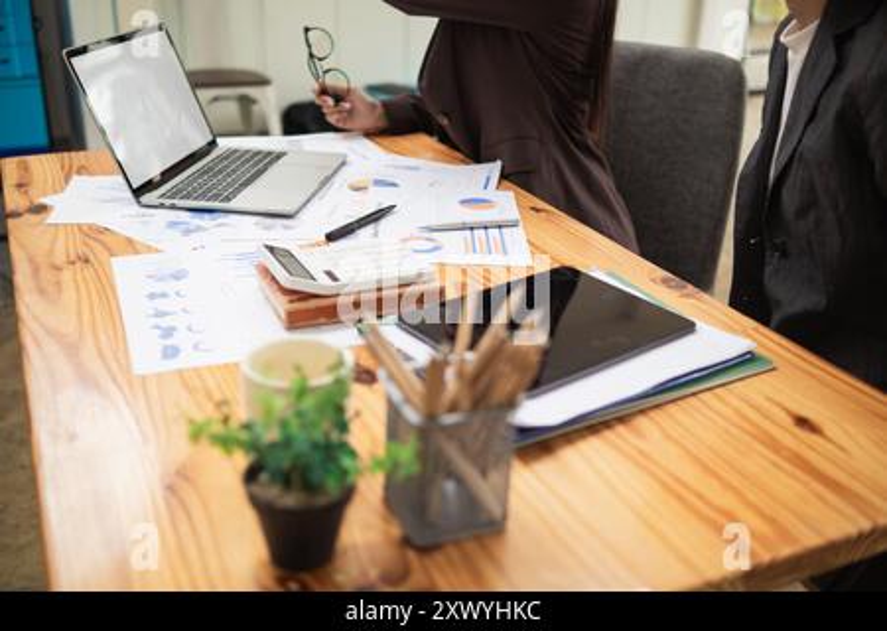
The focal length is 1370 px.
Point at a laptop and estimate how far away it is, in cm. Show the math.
Location: (184, 135)
Opposite edges: (66, 54), (296, 211)
Span in pixels = √((296 − 66)² + (211 − 54)²) = 278 px
Physical span ≈ 33.5 cm
Depth = focal length × physical span / span in pixels = 1370 × 33.5 / 278 = 165.1 cm
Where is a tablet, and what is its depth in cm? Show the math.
Location: (570, 324)
Opposite edges: (401, 316), (692, 328)
Span in pixels = √((692 − 401)² + (328 − 316)²) = 291 px
Physical span ≈ 26.0 cm
Depth = focal length × physical span / span in pixels = 1370 × 26.0 / 291 = 122.4 cm
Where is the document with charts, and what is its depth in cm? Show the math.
Location: (198, 310)
Opposite edges: (119, 302), (353, 330)
Span in pixels = √((353 − 119)² + (330 − 302)²) = 236 px
Physical span ≈ 22.1 cm
Depth = focal length × physical span / span in pixels = 1370 × 22.1 / 236 = 128.3 cm
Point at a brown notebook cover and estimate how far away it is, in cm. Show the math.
Location: (330, 304)
Opposite edges: (271, 302), (438, 298)
Span in pixels = √((438 − 271)² + (302 − 298)²) = 167 px
Physical span ≈ 15.3 cm
Depth = focal length × physical span / span in pixels = 1370 × 15.3 / 167 = 125.5 cm
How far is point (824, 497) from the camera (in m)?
1.05
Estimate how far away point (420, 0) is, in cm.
166.9
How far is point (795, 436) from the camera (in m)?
1.12
